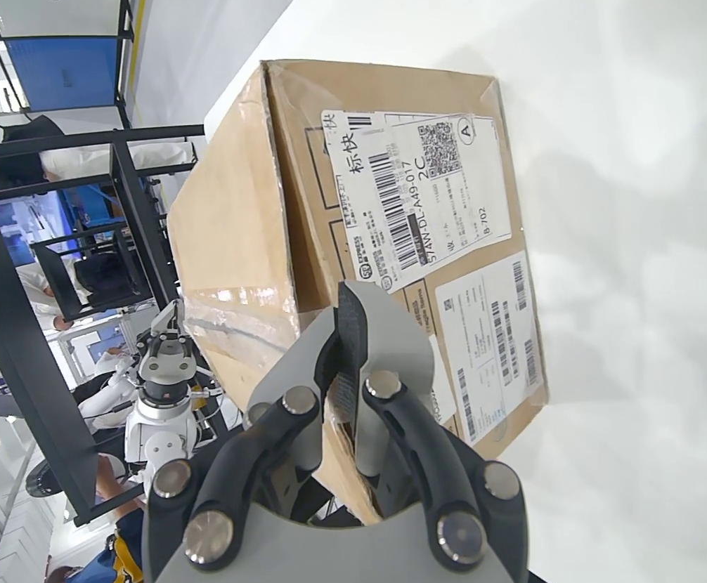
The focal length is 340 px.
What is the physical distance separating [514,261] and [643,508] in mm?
192

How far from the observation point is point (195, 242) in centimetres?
26.1

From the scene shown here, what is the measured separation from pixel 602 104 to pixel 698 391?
6.57 inches

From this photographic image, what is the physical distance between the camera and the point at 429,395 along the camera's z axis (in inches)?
3.62

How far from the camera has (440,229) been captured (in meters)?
0.181

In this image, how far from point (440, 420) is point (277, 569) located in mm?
149

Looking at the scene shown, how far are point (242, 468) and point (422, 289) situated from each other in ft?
0.417

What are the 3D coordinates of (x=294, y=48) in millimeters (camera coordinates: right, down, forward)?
(-68, -271, 363)

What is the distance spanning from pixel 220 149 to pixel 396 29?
188mm

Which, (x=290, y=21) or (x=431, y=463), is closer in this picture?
(x=431, y=463)

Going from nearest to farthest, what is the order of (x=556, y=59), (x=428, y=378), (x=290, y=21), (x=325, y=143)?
(x=428, y=378) < (x=325, y=143) < (x=556, y=59) < (x=290, y=21)

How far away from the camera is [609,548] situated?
9.62 inches

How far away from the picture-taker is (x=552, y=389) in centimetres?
24.7

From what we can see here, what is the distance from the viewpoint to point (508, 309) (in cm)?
21.7

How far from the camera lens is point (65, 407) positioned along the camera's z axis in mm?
784

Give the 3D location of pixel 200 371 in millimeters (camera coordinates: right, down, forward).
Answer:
(-244, 131, 535)

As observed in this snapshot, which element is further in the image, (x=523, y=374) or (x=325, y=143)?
(x=523, y=374)

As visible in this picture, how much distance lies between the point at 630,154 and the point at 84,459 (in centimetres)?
110.4

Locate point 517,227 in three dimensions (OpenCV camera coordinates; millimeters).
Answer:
(109, -41, 222)

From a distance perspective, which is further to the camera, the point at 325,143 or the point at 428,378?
the point at 325,143

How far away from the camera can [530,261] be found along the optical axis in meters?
0.229

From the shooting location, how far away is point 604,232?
0.623 ft

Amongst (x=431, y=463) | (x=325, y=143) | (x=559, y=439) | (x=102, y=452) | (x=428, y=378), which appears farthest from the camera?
(x=102, y=452)
